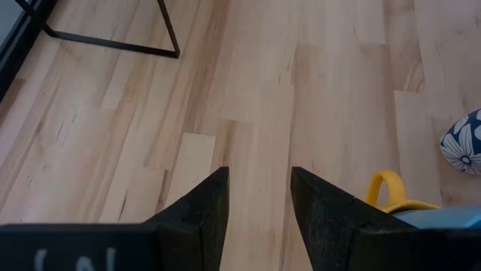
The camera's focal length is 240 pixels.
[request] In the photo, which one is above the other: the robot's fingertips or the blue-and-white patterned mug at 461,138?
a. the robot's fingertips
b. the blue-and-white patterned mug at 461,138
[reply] b.
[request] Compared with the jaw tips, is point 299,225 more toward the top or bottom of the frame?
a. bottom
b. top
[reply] a.
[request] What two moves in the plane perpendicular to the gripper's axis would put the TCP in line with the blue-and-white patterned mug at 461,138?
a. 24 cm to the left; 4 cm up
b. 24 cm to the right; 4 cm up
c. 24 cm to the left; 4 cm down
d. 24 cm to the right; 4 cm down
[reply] d.
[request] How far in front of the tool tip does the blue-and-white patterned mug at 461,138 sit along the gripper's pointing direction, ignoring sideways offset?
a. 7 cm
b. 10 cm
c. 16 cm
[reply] c.
